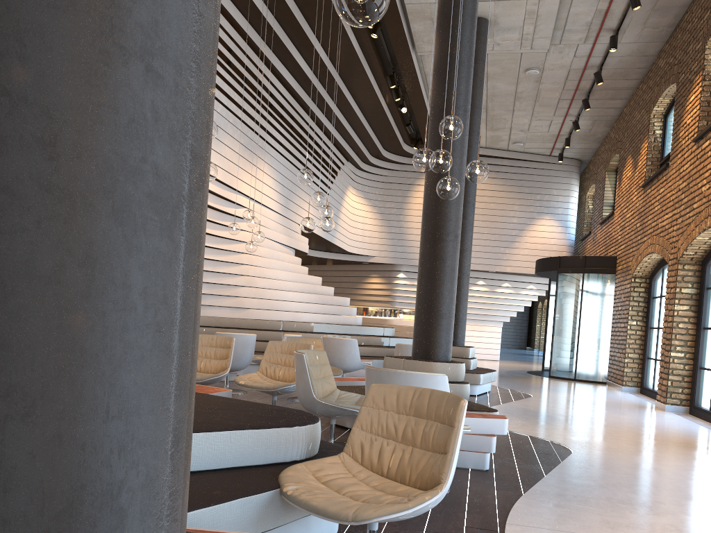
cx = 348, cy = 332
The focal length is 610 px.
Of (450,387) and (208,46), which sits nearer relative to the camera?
(208,46)

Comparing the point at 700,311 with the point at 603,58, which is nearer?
the point at 700,311

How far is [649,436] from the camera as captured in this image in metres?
6.62

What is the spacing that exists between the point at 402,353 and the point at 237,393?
7.11 ft

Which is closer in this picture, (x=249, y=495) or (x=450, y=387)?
(x=249, y=495)

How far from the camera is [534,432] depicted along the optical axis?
20.7 ft

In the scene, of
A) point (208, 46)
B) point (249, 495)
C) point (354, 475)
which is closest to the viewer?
point (208, 46)

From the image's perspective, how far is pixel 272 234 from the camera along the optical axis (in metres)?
11.0

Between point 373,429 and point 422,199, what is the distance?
1581cm

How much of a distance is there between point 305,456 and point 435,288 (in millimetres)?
3131

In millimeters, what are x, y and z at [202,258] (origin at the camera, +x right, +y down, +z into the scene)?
(-144, -73, 604)

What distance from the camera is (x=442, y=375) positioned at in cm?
363

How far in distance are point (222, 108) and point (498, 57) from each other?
5.80 m

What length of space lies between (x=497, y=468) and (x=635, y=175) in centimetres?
962

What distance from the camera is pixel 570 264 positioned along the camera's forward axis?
13.7 metres

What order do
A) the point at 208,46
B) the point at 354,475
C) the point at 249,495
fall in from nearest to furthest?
the point at 208,46
the point at 249,495
the point at 354,475

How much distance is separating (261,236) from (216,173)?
360 centimetres

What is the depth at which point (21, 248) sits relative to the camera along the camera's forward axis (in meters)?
0.43

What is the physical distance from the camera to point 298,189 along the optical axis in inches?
487

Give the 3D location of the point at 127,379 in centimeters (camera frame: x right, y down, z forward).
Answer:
(-18, 4, 49)

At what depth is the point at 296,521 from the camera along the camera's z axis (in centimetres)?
261

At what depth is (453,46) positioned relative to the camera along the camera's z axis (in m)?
5.57

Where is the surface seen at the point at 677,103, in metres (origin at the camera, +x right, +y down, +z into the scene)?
(5.19, -3.61, 9.65)
